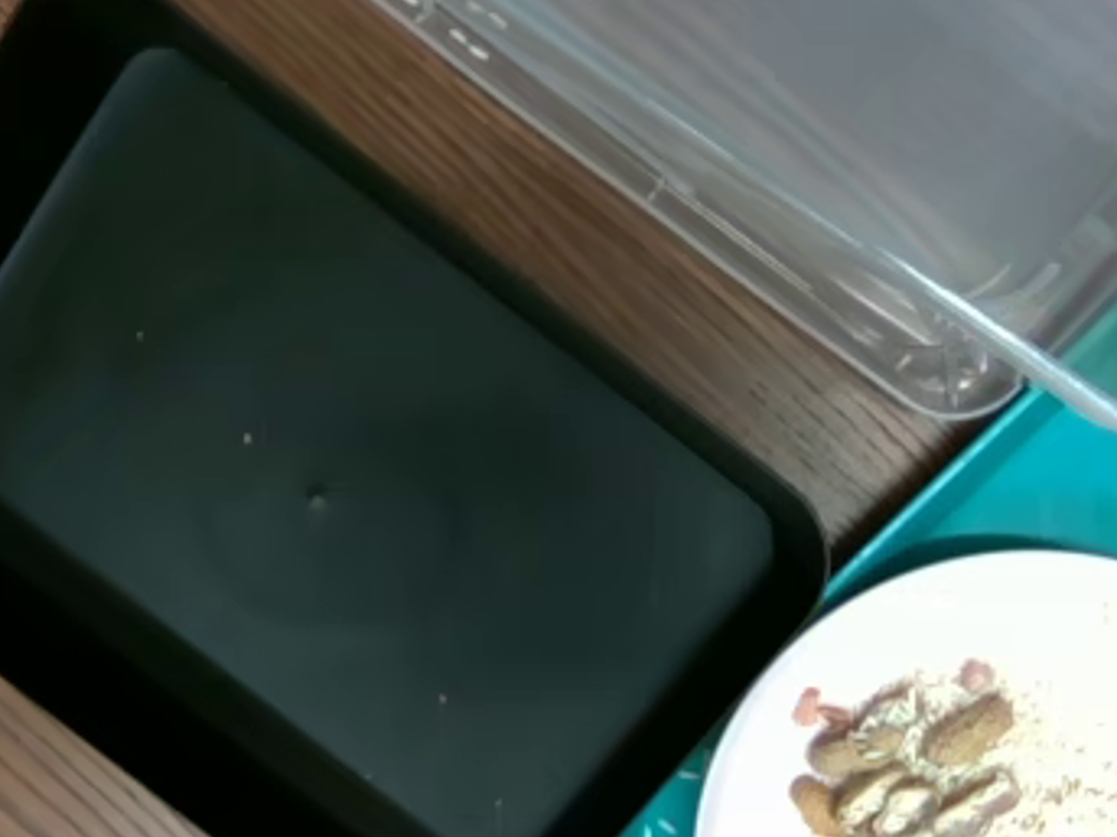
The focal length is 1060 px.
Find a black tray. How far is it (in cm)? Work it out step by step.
Pixel: (232, 454)
Edges: (82, 734), (465, 243)
Apparent size = √((465 - 82)² + (734 - 243)²) = 623 px
True size ≈ 19.5 cm
Distance from the camera = focal length · true size / apparent size = 1060 · 19.5 / 623 = 33.2 cm
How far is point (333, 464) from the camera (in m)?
0.332
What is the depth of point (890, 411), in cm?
31.5
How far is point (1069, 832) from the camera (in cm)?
31.1
